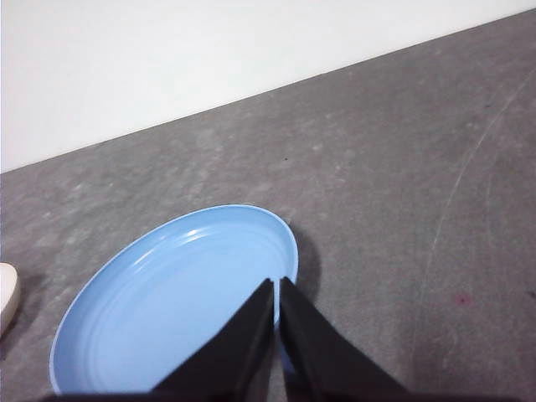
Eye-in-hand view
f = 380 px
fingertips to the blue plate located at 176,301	211 mm
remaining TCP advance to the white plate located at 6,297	205 mm
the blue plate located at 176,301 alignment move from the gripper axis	left 81 mm; down 117 mm
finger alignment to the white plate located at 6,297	left 262 mm; down 150 mm
